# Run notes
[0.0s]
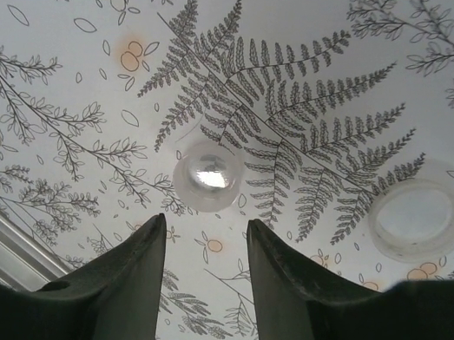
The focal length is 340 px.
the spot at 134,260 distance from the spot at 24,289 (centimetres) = 18.9
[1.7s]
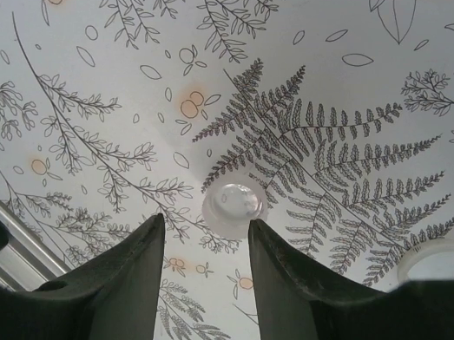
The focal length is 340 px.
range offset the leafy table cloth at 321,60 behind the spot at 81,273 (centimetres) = 6.8
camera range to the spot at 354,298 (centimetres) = 4.2
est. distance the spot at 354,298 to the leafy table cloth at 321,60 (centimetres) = 12.8
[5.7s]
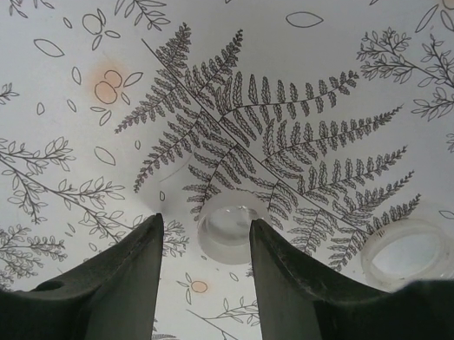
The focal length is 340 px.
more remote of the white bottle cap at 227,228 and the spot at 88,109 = white bottle cap at 227,228
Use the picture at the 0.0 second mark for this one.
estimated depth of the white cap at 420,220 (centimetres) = 15.7
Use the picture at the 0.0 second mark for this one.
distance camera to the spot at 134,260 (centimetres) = 9.2
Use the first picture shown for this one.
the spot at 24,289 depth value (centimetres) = 22.9
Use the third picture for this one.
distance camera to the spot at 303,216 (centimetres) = 15.7
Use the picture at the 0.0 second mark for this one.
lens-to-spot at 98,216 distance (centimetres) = 19.4
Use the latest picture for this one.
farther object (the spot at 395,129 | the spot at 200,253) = spot at 200,253
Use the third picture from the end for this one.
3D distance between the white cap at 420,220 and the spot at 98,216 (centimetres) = 16.6
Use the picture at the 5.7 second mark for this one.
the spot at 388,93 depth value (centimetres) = 13.3
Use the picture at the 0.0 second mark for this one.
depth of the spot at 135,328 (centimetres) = 8.4
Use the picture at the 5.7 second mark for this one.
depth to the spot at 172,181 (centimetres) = 14.7
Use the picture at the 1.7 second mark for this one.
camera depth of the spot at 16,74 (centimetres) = 16.7
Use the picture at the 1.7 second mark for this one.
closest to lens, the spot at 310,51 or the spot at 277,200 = spot at 310,51
